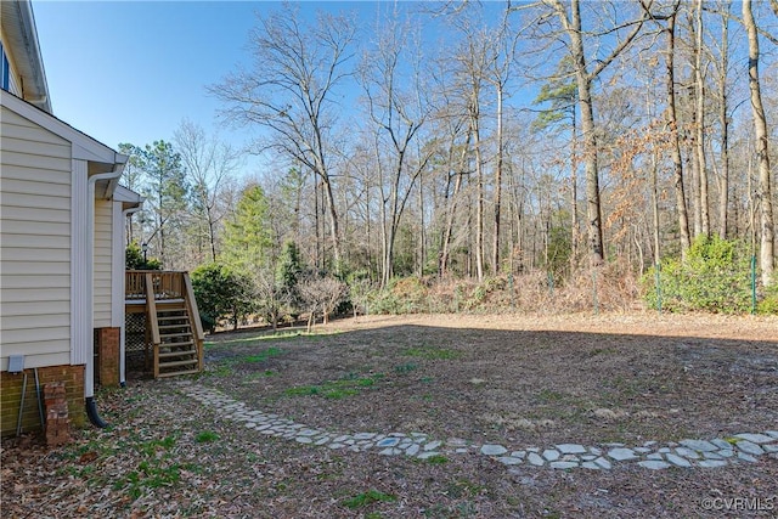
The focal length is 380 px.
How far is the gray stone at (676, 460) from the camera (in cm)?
290.5
